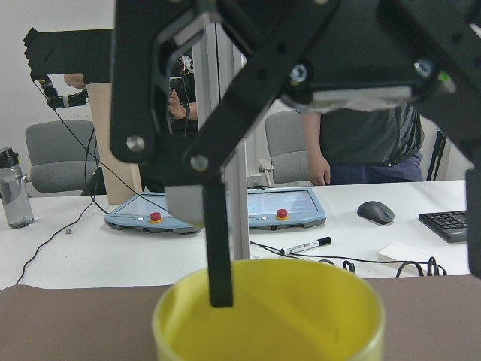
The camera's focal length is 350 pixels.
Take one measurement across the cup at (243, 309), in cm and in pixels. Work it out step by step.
True size ≈ 7.0 cm
Edge pixels: (155, 309), (383, 309)
Size in pixels = 383 - 155 = 228 px
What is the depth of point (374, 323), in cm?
10.9
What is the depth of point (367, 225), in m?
0.970
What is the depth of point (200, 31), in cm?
12.9
